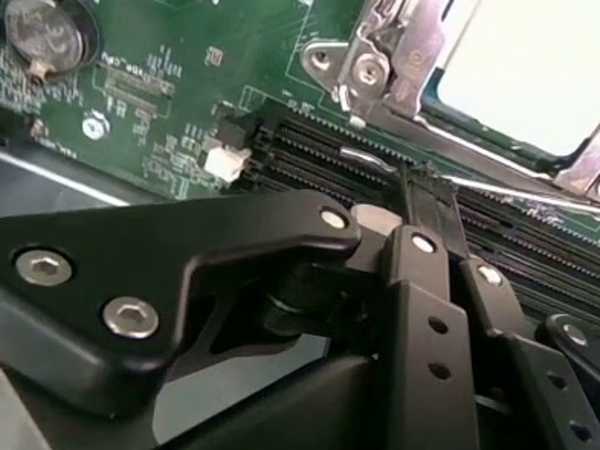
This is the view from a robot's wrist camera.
Input: From the camera's point of view, how much farther is point (493, 177) than point (309, 292) (cm)? Number only.
Output: 4.6
Input: whats closer to the camera point (364, 293) or the cpu cover at (397, 19)
Output: point (364, 293)
Input: Which is nearer to us in this shot, point (435, 113) or point (461, 266)?
Output: point (461, 266)
Input: the depth at point (567, 260) (cm)? Number only.
Output: 17.0
Input: Find the depth of point (493, 51). [cm] Number only.
Output: 13.4
